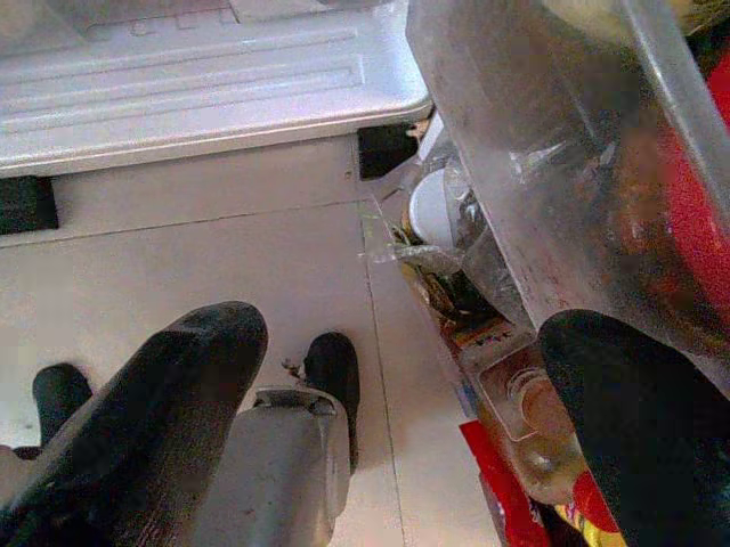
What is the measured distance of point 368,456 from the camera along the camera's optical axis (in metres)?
0.65

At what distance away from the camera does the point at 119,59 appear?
1.754ft

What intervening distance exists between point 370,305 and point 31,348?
48.0 cm

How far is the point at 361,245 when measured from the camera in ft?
2.12

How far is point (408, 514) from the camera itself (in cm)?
64.3

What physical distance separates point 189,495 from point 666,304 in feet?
0.34

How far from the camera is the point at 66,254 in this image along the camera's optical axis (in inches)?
25.10

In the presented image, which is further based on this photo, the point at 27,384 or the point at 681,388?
the point at 27,384

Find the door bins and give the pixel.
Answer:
[536,147]

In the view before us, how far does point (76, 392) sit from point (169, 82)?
42.5 centimetres

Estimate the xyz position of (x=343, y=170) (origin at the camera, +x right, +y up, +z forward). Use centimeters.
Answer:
(-3.1, 13.6, 63.8)

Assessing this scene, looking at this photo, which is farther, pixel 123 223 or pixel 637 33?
pixel 123 223

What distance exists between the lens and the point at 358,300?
650 mm

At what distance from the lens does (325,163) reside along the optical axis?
637 millimetres

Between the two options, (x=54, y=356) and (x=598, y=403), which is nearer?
(x=598, y=403)

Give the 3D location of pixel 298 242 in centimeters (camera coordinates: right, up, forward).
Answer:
(-9.5, 3.7, 64.3)

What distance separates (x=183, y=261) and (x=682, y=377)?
2.115 ft

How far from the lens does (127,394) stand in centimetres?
6.5
